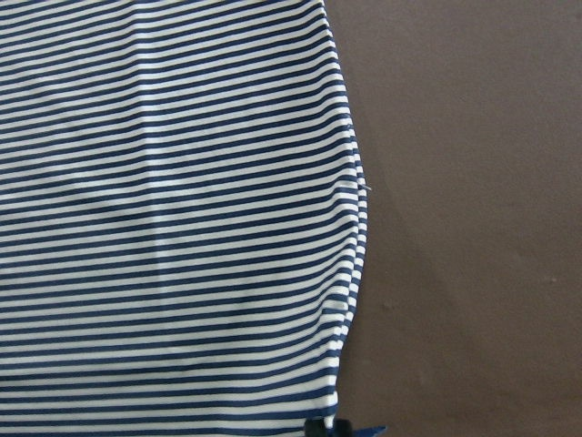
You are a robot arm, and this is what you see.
Operator: At what distance from the camera does pixel 446,48 appear? No need to be exact.
Robot: Roughly 216 mm from the viewpoint.
Operator: Guess how far pixel 149,338 is from the lens. No need to be exact.
Robot: Pixel 149,338 sits about 220 mm away.
Operator: Tell me the distance from the viewpoint to pixel 32,326. No need to be exact.
Robot: Depth: 232 mm.
Operator: What depth does the camera see pixel 385,68 at? No need to be exact.
Robot: The depth is 221 mm.
Operator: Pixel 175,205: less than 300 mm from camera? Yes or no?
Robot: Yes
Operator: How far apart are pixel 32,326 and pixel 149,338 in real space, point to point? No need to be exact.
Robot: It comes to 71 mm.
Operator: In this photo, does pixel 486,82 lie less than 400 mm from the point the shot was taken from? Yes or no?
Robot: Yes
